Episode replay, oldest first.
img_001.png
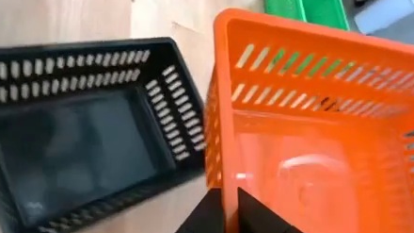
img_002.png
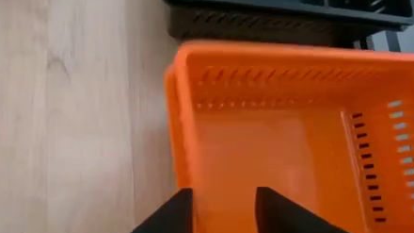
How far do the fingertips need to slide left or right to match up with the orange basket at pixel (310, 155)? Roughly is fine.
6 centimetres right.

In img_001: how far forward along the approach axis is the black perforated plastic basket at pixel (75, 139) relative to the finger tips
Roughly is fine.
12 centimetres.

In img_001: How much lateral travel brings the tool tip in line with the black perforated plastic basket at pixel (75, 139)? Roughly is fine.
10 centimetres left.

